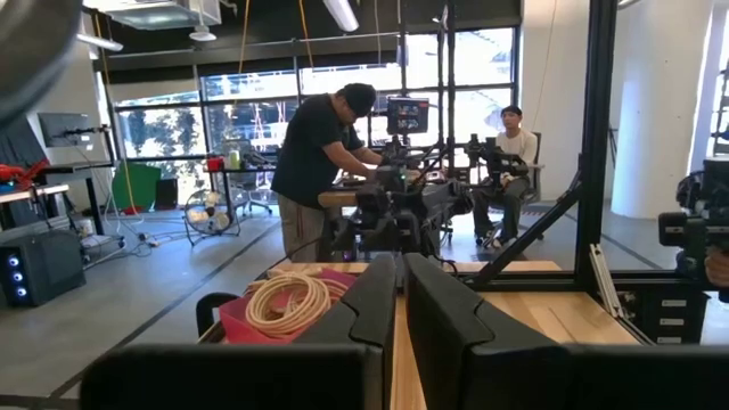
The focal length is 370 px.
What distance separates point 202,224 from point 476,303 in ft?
16.336

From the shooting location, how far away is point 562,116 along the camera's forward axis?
447.2cm

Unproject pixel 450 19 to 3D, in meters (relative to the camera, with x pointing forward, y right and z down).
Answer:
(2.016, 0.459, -1.039)

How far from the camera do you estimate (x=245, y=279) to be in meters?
3.229

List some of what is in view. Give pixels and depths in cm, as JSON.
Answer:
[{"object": "workbench", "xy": [340, 198], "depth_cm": 212.4}]

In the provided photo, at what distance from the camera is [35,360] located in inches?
85.86

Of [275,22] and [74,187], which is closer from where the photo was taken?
[74,187]

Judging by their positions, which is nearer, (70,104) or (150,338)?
(150,338)

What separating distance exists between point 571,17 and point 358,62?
100.86 inches

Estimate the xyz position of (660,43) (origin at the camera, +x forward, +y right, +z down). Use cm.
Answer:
(373.1, 299.7, -168.8)

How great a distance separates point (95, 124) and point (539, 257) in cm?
530.4

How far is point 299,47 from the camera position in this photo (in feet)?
15.932

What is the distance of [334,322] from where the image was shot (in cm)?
6.5

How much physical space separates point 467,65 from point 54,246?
186.19 inches

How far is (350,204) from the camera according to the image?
2.139 m

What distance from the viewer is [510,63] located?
459.7 centimetres

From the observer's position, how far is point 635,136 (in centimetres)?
400.5

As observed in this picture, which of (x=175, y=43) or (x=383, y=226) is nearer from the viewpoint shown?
(x=383, y=226)
